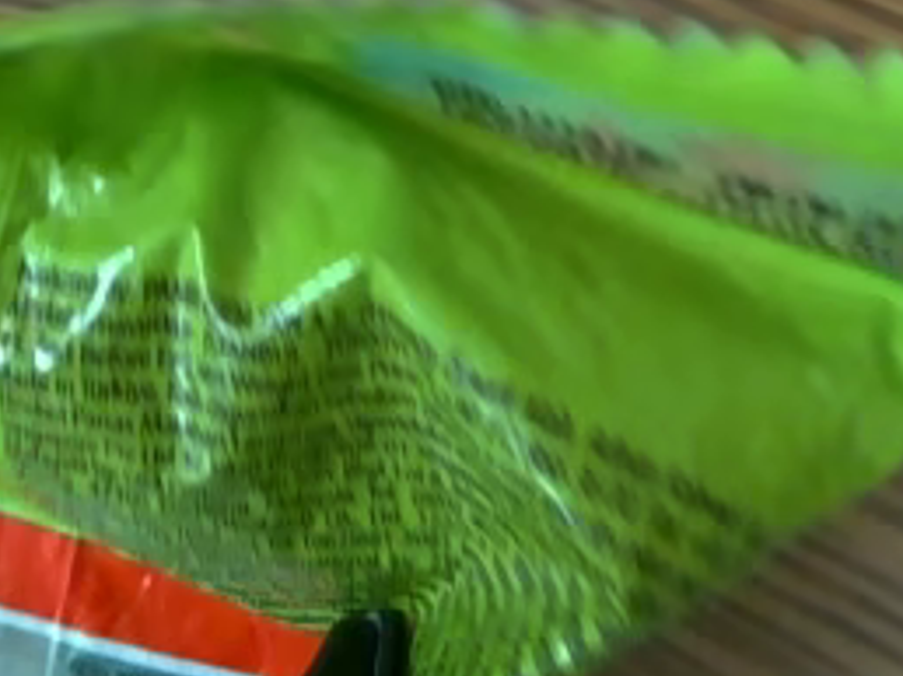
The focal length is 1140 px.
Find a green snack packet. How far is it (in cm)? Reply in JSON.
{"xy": [435, 309], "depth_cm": 7.9}
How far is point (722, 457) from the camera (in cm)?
8.0
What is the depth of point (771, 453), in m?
0.080
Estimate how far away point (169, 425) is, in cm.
8.3
